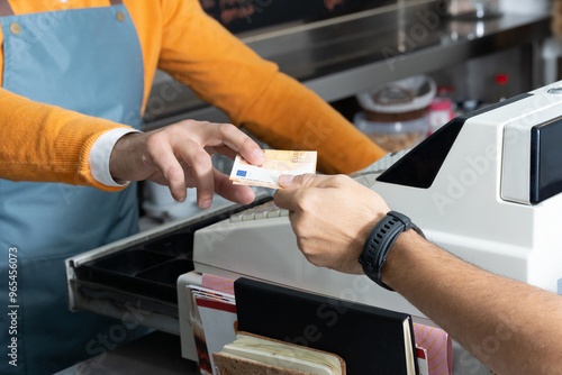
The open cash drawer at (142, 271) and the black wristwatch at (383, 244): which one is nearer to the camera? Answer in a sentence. The black wristwatch is the nearer one.
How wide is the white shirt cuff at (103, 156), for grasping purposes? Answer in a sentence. I'd say 0.2ft.
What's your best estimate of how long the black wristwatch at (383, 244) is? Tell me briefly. Around 0.2ft, longest side.
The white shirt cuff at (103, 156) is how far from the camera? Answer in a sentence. The white shirt cuff at (103, 156) sits about 4.4ft away.
